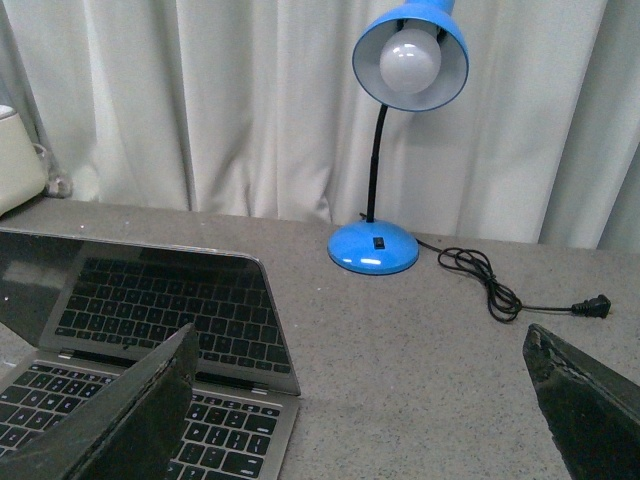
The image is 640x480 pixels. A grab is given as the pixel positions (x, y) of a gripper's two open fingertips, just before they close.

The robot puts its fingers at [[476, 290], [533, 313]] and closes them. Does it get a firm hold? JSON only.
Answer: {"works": true}

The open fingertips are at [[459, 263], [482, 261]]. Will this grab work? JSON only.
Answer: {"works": false, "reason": "slips"}

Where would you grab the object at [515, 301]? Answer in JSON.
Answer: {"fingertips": [[478, 289], [504, 287]]}

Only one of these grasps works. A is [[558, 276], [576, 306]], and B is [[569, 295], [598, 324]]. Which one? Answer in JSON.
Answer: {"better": "B", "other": "finger_hits_object"}

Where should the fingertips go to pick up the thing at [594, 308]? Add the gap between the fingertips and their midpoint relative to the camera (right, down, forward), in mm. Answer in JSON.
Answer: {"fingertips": [[581, 299], [593, 318]], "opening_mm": 38, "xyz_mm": [335, 80, 496]}

